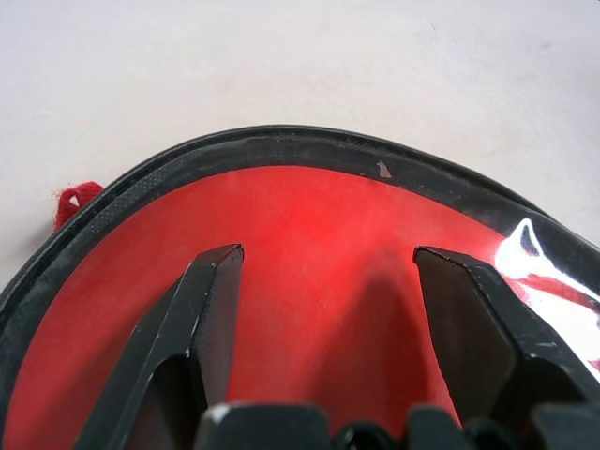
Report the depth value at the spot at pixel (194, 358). around 61 mm
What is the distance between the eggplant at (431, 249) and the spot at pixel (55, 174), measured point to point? I can't tell, because I don't see any eggplant.
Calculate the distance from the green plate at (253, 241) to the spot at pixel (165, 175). This image doesn't seem to have a green plate in it.
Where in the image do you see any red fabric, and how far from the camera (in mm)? (319, 226), 125 mm
